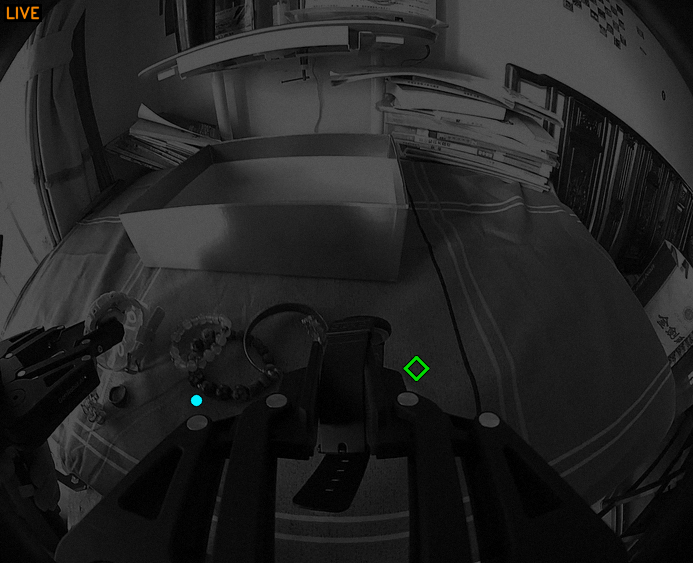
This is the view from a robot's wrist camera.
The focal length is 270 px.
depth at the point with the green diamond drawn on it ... 7 in.
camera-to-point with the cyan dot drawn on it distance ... 6 in.
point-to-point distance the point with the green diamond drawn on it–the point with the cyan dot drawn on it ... 6 in.
